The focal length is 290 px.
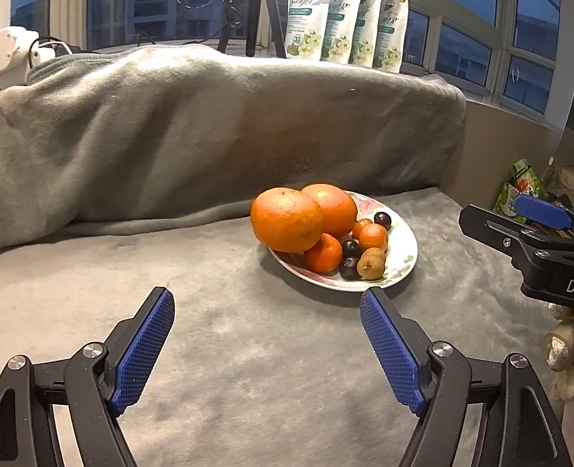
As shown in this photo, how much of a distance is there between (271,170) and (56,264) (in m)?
0.289

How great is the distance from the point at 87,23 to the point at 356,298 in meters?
1.128

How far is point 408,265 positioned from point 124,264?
0.983ft

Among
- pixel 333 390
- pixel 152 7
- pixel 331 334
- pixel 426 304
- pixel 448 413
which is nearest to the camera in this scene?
pixel 448 413

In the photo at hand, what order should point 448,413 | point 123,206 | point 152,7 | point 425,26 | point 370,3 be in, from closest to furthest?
point 448,413
point 123,206
point 370,3
point 152,7
point 425,26

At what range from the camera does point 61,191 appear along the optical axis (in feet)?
0.807

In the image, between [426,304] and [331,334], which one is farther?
[426,304]

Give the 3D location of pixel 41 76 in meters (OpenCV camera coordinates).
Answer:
(-0.247, -0.155, 0.182)

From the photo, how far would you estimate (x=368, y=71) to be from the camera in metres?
0.337

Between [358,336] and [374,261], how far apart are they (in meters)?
0.073

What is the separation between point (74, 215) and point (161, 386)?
0.758ft

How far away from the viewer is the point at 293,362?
221 mm

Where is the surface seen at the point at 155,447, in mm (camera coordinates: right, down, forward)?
(-87, 151, 146)

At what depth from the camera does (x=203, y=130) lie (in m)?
0.289

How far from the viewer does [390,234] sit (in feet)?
1.123

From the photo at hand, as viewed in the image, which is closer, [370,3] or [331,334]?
[331,334]

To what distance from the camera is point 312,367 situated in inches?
8.59

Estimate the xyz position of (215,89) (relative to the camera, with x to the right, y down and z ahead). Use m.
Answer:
(-0.073, -0.149, 0.270)

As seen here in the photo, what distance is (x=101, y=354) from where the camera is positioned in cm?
6.9

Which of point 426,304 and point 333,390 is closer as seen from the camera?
point 333,390

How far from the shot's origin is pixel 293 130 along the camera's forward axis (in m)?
0.332

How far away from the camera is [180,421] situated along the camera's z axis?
167mm

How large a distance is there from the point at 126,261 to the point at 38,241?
0.144 m
